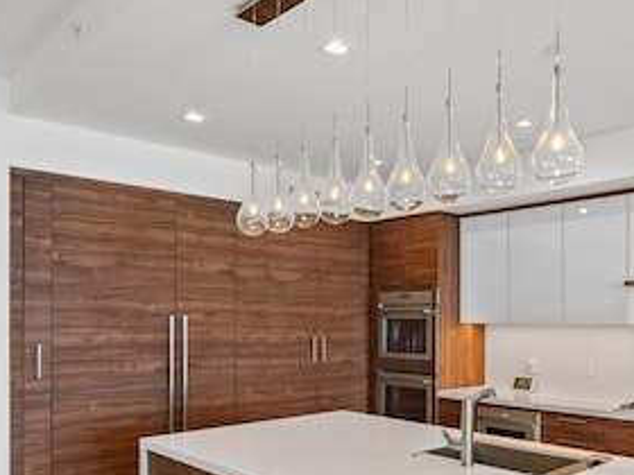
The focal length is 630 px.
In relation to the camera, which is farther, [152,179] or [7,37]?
[152,179]

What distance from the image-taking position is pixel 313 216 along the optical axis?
2.79 metres

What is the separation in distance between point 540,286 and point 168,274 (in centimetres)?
254

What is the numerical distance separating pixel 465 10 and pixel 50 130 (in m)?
2.73

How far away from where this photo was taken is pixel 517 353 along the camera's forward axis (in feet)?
15.5

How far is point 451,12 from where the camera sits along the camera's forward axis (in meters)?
2.47

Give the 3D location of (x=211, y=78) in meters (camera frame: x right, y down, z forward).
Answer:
(-0.46, -0.74, 3.28)

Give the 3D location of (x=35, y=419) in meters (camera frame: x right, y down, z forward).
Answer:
(-1.58, 1.08, 3.93)

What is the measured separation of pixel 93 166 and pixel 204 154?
0.74 metres

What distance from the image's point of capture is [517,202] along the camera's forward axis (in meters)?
4.44

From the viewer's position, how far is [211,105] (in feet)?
12.1

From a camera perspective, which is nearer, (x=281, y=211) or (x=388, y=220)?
(x=281, y=211)

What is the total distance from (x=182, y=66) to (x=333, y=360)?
2765mm

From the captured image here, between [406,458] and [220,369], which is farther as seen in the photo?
[220,369]

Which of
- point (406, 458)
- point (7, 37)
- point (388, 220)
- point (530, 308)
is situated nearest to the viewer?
point (406, 458)

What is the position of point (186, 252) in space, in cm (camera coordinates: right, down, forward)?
(-83, 13, 454)

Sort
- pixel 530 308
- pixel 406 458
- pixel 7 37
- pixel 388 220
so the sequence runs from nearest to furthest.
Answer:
pixel 406 458
pixel 7 37
pixel 530 308
pixel 388 220

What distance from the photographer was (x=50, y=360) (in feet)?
13.2

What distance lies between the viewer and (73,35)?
3006 mm

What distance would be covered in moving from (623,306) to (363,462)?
234 centimetres

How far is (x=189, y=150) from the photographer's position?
4.67 metres

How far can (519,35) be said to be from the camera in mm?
2598

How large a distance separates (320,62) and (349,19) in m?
0.44
